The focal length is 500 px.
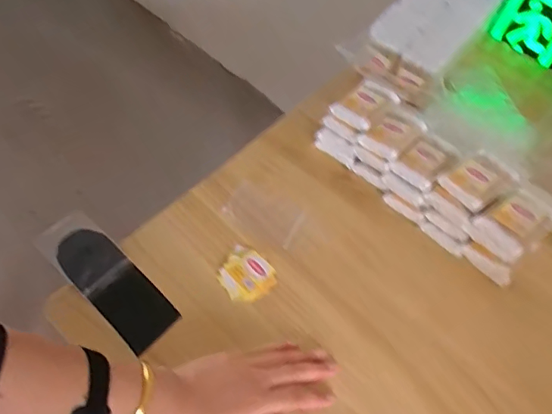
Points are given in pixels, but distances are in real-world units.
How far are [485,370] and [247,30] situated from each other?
77.5cm

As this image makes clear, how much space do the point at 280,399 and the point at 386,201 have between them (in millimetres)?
283

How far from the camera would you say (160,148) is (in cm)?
120.7

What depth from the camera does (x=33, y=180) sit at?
45.44 inches

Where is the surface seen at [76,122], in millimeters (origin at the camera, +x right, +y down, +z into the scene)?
(-419, -178, 1039)

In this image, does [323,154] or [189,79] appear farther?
[189,79]

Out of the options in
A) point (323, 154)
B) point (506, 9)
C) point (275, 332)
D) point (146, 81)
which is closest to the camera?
point (275, 332)

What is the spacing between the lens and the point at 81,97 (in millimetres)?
975

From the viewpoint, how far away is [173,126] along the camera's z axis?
116.8cm

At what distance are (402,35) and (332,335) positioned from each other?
0.43m

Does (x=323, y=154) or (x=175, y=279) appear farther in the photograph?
(x=323, y=154)

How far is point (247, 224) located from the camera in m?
0.61

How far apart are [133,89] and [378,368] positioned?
0.74m

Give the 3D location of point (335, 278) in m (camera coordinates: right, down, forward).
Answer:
(0.073, 0.088, 0.615)

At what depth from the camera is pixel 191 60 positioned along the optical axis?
1.06 metres

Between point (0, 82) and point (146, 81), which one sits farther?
point (146, 81)

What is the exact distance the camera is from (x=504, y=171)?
22.96 inches

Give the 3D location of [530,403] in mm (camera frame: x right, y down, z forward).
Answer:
(296, 229, 582)

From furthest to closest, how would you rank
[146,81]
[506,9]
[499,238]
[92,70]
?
[146,81], [92,70], [506,9], [499,238]

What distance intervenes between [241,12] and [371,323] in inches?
26.08

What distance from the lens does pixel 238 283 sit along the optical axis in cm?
57.0

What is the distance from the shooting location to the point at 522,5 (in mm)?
760

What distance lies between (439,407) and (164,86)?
822 mm
